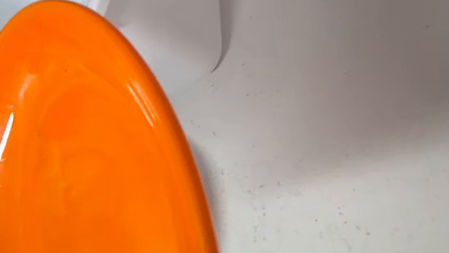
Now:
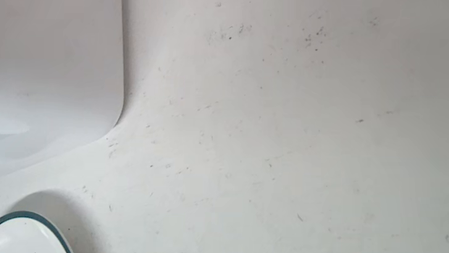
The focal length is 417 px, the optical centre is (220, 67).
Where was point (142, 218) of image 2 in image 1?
[241, 136]
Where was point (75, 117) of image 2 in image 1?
[185, 53]
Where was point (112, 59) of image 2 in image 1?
[212, 12]
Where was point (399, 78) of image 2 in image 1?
out of view
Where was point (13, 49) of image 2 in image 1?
out of view
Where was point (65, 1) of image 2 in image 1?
out of view
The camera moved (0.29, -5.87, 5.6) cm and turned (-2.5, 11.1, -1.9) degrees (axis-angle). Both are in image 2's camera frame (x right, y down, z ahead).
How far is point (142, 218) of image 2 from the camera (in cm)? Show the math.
Match in image 1: (241, 136)
Lens distortion: small, but non-square pixels can throw off triangulation
Estimated depth ≈ 28.3 cm
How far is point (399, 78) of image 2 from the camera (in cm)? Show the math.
Match in image 1: out of view, so can't triangulate
Estimated depth ≈ 21.6 cm
